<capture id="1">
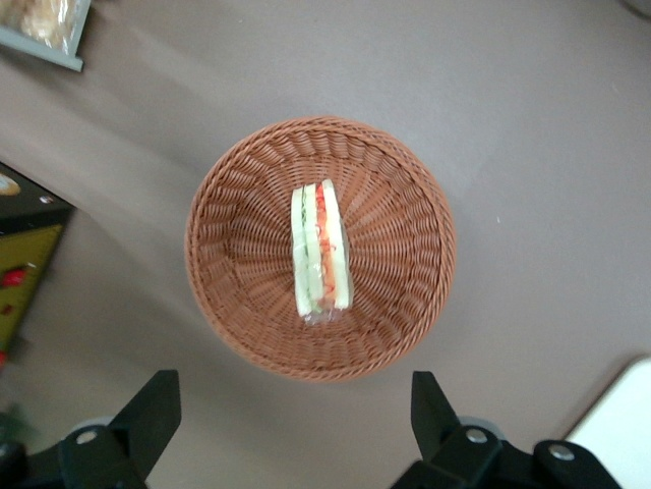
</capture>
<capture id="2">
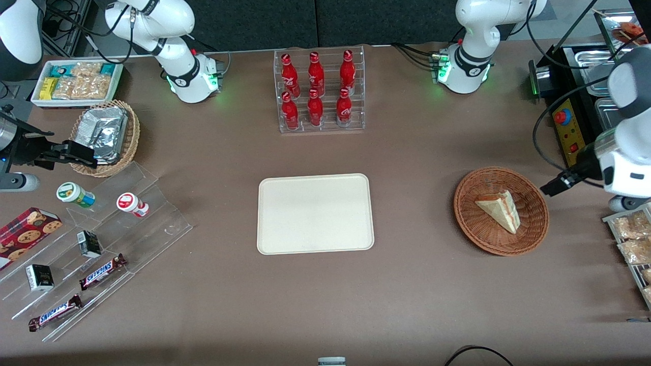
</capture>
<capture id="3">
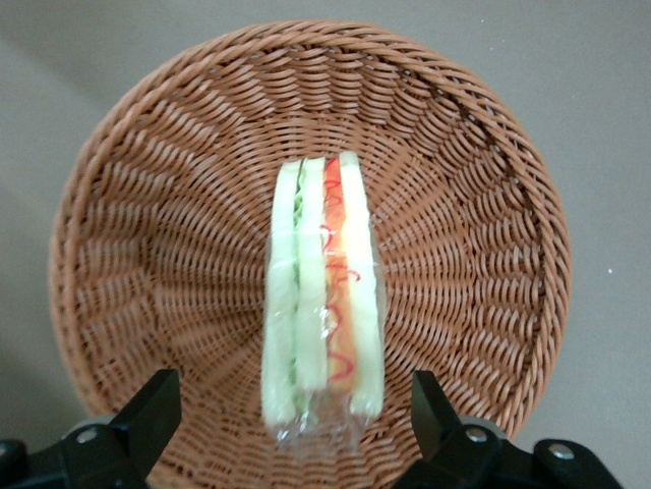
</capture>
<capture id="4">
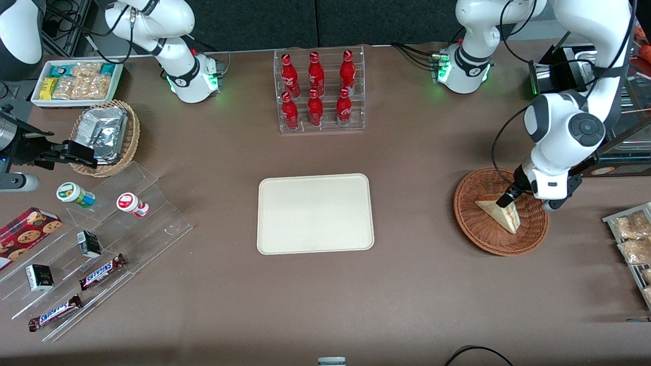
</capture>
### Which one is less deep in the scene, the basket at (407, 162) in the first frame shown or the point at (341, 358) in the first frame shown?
I'd say the basket at (407, 162) in the first frame shown.

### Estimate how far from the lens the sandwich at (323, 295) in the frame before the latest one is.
The camera is 16.8 cm from the sandwich at (323, 295) in the frame before the latest one.

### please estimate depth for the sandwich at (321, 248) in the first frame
Maybe 37.9 cm.

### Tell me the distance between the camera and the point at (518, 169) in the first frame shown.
Somewhere near 44.6 cm.

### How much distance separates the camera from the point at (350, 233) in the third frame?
That's 19.0 cm.

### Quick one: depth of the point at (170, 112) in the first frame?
I'd say 45.3 cm.

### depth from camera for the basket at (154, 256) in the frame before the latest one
Looks like 25.8 cm.

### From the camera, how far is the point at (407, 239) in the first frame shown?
Looks like 45.7 cm.

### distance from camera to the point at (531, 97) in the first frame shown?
The depth is 42.9 cm.

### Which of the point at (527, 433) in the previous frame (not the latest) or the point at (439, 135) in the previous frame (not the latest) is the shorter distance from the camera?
The closer one is the point at (439, 135) in the previous frame (not the latest).

